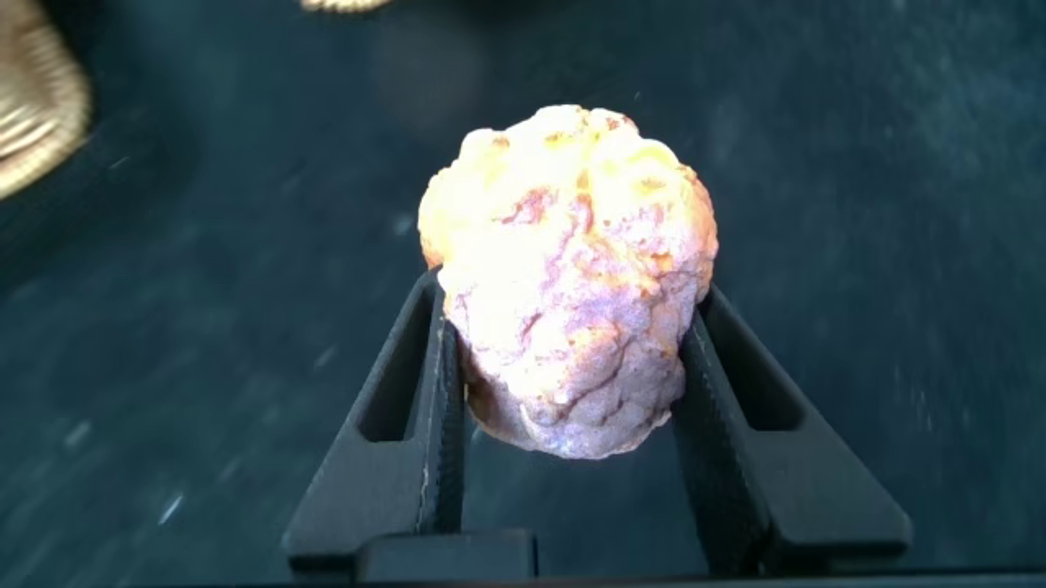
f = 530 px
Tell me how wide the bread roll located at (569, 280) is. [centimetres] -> 5.2 centimetres.
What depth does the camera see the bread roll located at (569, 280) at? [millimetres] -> 89 millimetres.
